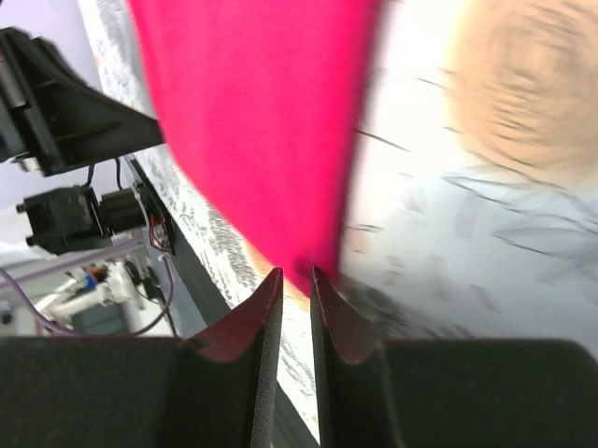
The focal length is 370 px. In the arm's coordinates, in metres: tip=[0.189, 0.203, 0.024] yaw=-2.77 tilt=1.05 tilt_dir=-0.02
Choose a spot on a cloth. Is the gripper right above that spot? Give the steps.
Cloth: at (256, 100)
Going straight down, the gripper lands at: (321, 265)
Gap right in the picture: about -0.036 m
Gap up in the picture: about 0.062 m
Picture right, in the arm's axes = (cos(yaw), sin(yaw)) = (cos(-2.77), sin(-2.77)) = (-0.932, -0.363)
Picture up, in the arm's axes = (-sin(yaw), cos(yaw)) = (0.363, -0.932)
Move = gap right * picture right + gap up * picture up = -0.036 * (-0.932, -0.363) + 0.062 * (0.363, -0.932) = (0.056, -0.045) m
Goal = tip + move = (0.189, 0.203) + (0.056, -0.045) = (0.245, 0.158) m
Length of the move = sqrt(0.056^2 + (-0.045)^2) = 0.072 m
Lined up (within 0.02 m)? 0.072 >= 0.02, so no
